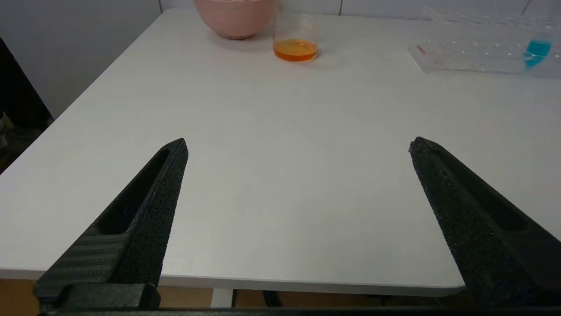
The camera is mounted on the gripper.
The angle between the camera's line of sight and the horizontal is 45 deg.
